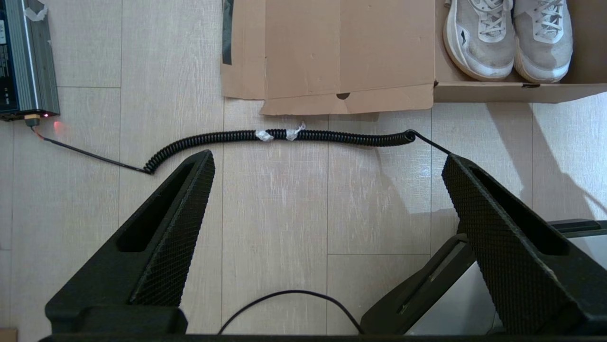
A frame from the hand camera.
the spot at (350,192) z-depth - 0.61 m
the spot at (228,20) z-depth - 0.61 m
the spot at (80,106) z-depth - 0.61 m
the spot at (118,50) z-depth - 0.61 m
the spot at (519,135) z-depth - 0.61 m
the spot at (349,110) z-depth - 0.55 m
